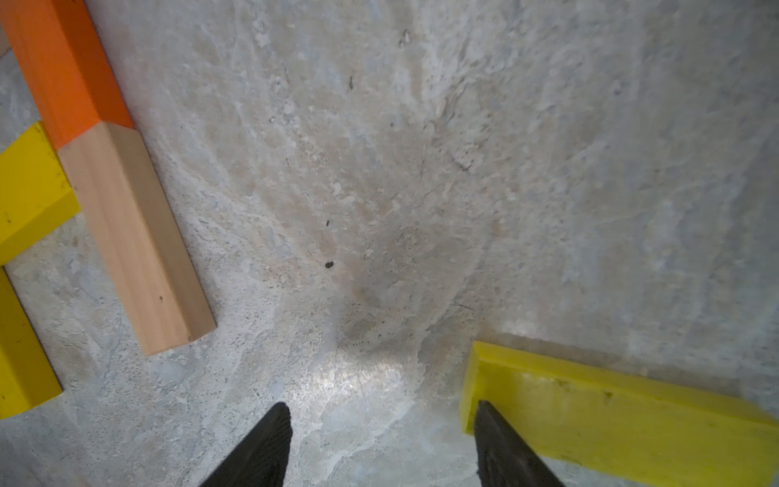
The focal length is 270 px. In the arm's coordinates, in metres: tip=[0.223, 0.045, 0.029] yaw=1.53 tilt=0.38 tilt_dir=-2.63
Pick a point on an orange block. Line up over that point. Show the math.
Orange block: pixel (55, 78)
Spot straight below the gripper: (390, 377)
Error right in the image ~ -0.134 m
Error up in the image ~ 0.114 m
Image right, in the arm's axes = (cos(yaw), sin(yaw)) = (cos(1.53), sin(1.53)) = (0.041, 0.999)
Image up, in the arm's axes = (-sin(yaw), cos(yaw)) = (-0.999, 0.041)
Move = error right * image right + error up * image up = -0.134 * (0.041, 0.999) + 0.114 * (-0.999, 0.041) = (-0.119, -0.129) m
New position = tip + move = (0.223, 0.045) + (-0.119, -0.129) = (0.104, -0.084) m
Length of the move = sqrt((-0.119)**2 + (-0.129)**2) = 0.176 m
Lined up already (within 0.02 m)? 0.176 >= 0.02, so no
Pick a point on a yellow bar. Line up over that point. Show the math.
Yellow bar: pixel (650, 432)
Spot straight below the gripper: (390, 377)
Error right in the image ~ 0.087 m
Error up in the image ~ 0.001 m
Image right, in the arm's axes = (cos(yaw), sin(yaw)) = (cos(1.53), sin(1.53)) = (0.041, 0.999)
Image up, in the arm's axes = (-sin(yaw), cos(yaw)) = (-0.999, 0.041)
Move = error right * image right + error up * image up = 0.087 * (0.041, 0.999) + 0.001 * (-0.999, 0.041) = (0.003, 0.087) m
New position = tip + move = (0.223, 0.045) + (0.003, 0.087) = (0.226, 0.132) m
Length of the move = sqrt(0.003**2 + 0.087**2) = 0.087 m
Lined up already (within 0.02 m)? 0.087 >= 0.02, so no
